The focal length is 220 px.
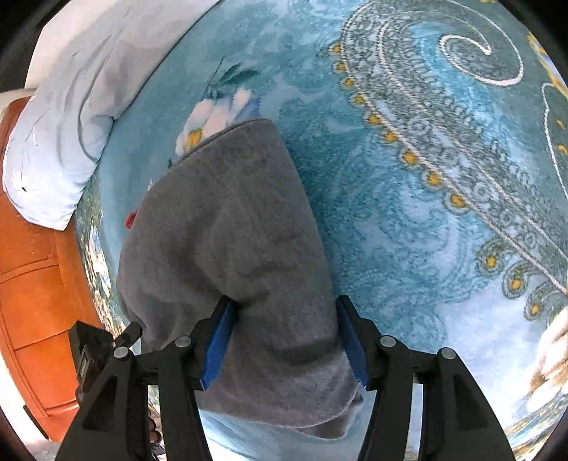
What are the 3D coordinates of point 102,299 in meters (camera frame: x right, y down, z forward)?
(-0.569, 0.182, 0.496)

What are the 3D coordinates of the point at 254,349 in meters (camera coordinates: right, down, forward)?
(-0.015, 0.056, 0.105)

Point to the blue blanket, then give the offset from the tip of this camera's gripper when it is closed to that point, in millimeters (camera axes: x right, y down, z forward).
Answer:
[408,220], offset (58, -47, -39)

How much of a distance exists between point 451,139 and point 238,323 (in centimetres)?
14.3

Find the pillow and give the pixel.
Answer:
[67, 117]

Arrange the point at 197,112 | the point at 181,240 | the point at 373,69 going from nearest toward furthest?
the point at 373,69
the point at 181,240
the point at 197,112

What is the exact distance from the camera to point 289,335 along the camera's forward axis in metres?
0.097

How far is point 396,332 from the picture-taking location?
3.96 inches

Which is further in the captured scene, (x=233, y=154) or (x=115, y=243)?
(x=115, y=243)

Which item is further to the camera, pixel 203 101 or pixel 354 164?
pixel 203 101

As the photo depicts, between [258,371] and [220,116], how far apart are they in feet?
0.557

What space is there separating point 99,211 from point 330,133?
517 millimetres

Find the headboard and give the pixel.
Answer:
(32,290)

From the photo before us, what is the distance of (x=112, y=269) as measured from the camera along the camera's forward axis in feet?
1.187

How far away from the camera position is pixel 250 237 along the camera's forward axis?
105mm

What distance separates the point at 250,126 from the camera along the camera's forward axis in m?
0.103

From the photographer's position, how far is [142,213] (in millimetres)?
132

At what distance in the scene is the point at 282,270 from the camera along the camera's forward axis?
100mm

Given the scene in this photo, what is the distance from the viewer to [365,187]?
98 millimetres

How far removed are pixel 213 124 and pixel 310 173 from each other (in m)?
0.092
